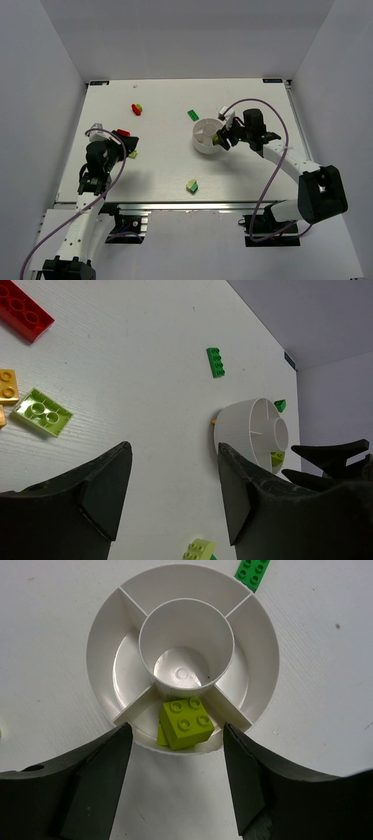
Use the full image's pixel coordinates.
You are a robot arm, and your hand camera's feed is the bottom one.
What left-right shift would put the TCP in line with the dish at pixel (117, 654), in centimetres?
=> Left 6.6 centimetres.
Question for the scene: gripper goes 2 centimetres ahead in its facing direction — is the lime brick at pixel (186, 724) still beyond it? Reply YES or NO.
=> NO.
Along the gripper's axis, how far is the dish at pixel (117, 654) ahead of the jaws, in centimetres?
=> 10.6 centimetres.
